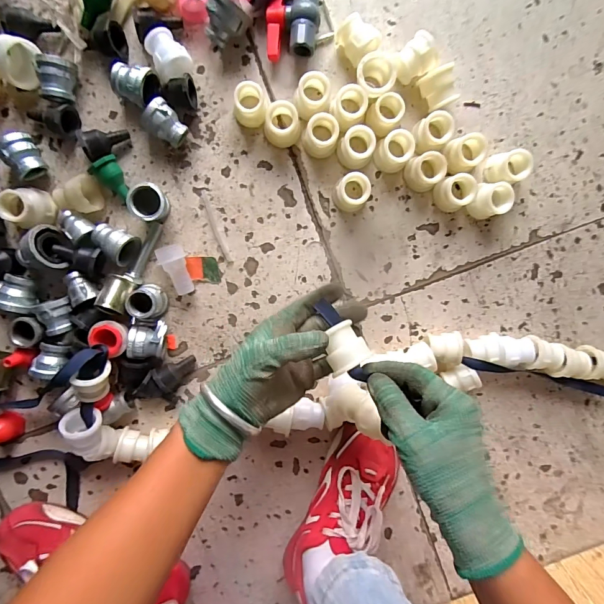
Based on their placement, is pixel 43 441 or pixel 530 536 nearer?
pixel 43 441

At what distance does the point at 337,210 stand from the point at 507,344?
0.268m

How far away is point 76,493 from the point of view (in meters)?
0.476

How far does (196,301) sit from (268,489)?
27.2cm

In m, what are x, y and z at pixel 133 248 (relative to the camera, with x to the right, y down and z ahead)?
(-0.201, -0.063, 0.438)

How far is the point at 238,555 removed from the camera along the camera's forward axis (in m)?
0.506

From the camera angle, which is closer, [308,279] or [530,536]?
[308,279]

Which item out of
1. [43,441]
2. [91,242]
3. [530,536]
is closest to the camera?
[91,242]

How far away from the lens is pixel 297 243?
1.501 ft

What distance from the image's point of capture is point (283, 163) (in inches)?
17.58

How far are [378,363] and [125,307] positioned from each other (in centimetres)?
29.2

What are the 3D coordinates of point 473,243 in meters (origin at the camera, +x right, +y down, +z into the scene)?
(0.219, -0.074, 0.471)

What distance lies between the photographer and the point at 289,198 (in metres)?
0.451

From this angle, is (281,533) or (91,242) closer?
(91,242)

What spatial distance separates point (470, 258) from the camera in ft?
1.549

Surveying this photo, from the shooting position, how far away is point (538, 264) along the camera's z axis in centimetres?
47.3

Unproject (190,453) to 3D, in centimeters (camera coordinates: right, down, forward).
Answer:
(-8.8, 12.0, 29.0)

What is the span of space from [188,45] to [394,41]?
0.244 metres

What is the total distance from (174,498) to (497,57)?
0.580 metres

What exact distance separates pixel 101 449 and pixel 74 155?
343mm

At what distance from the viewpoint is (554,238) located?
0.474 m

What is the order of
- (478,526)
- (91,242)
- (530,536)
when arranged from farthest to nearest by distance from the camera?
(530,536)
(91,242)
(478,526)

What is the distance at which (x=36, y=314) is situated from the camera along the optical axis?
0.416 metres
